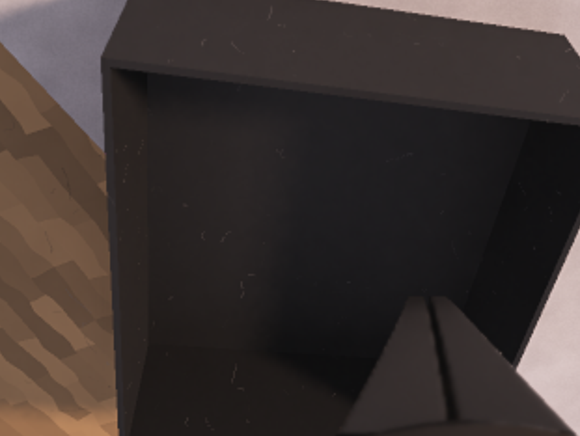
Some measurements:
Estimate depth: the bin located at (x=323, y=202). (Unit: cm) Return JSON.
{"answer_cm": 28.6}
Compared with the spot at (x=577, y=4), is the spot at (x=549, y=369) farther from the camera? Return JSON.
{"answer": true}
Based on this photo, what's the distance between the bin located at (x=323, y=202) and the spot at (x=390, y=129)? (Unit: cm) Return JSON.
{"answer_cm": 4.0}
Work out how far the spot at (x=470, y=282) is from the camera's viewpoint. (Unit: cm) Return JSON.
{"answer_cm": 31.1}
Tell me the distance from the camera to the spot at (x=273, y=319). (Unit: cm) Return JSON.
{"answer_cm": 32.4}
